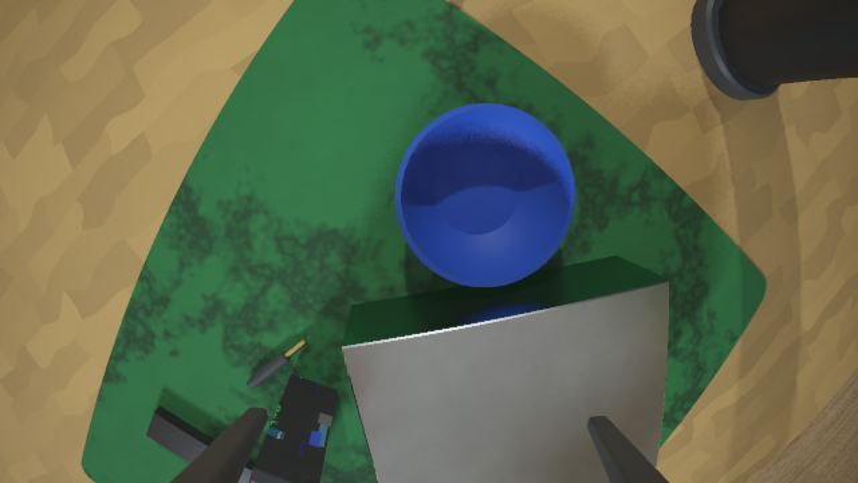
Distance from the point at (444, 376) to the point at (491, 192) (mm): 109 millimetres
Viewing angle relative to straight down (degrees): 12 deg
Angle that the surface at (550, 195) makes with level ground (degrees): 61 deg
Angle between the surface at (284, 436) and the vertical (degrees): 0 deg
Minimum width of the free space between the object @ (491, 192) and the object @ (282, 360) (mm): 94 millimetres
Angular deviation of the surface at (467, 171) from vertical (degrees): 90 deg
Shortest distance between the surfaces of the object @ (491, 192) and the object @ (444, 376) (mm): 7 millimetres
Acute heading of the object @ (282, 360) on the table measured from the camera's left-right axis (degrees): 38 deg
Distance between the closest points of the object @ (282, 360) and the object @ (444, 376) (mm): 32 millimetres
